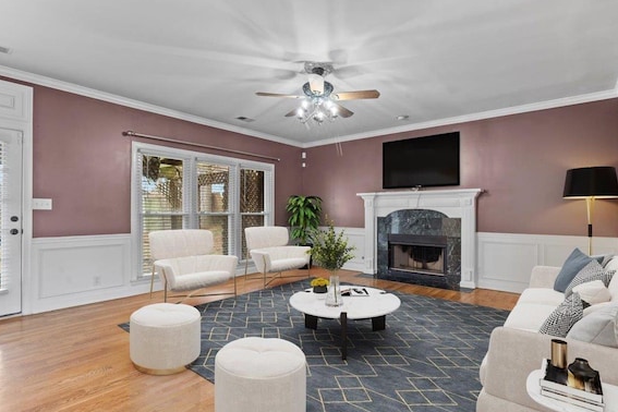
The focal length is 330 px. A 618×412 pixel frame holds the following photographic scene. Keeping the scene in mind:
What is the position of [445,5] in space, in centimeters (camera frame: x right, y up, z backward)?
(101, 148, -245)

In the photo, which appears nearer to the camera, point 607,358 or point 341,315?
point 607,358

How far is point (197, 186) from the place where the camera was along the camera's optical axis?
5583 millimetres

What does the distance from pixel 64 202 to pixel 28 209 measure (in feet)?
1.18

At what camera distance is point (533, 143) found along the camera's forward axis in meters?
4.65

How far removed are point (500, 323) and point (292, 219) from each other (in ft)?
13.7

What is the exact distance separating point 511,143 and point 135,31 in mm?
4921

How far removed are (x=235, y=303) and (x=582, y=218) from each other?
4.66 m

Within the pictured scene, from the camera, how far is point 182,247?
176 inches

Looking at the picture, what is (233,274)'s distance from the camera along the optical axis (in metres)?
4.51

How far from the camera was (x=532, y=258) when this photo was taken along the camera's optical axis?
181 inches

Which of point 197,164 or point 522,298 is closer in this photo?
point 522,298

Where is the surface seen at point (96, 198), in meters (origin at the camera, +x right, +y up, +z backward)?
(-2.78, 0.09, -4.48)

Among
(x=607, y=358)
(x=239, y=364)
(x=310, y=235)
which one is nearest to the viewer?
(x=607, y=358)

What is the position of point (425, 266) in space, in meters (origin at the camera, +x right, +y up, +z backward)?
(2.03, -1.05, -5.70)

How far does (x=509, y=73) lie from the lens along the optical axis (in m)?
3.62

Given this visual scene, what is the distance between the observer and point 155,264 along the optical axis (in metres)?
4.06

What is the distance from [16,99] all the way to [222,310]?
10.8 ft

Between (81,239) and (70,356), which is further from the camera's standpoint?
(81,239)

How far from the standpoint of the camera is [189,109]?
16.9ft

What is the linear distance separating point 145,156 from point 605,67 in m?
5.79

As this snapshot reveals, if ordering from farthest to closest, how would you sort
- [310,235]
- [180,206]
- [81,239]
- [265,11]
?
[310,235]
[180,206]
[81,239]
[265,11]

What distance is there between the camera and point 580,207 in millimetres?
4288
